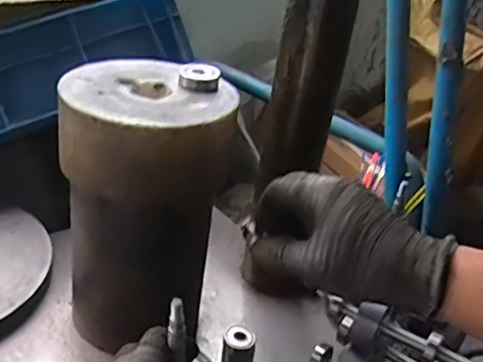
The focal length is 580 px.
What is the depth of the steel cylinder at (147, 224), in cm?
53.3
